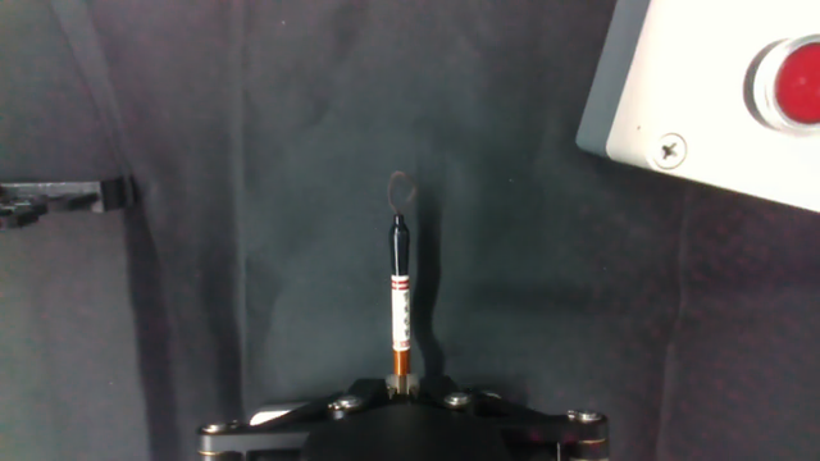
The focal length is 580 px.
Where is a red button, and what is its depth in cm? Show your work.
Location: (798, 76)
Edges: (797, 50), (797, 121)
Size in the image = 121 - 50 = 71 px
Real size ≈ 2.1 cm
Distance = focal length * real size / size in the image = 580 * 2.1 / 71 = 17.2 cm
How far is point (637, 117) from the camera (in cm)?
20.8
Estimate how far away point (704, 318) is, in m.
0.292
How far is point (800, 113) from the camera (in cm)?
17.8
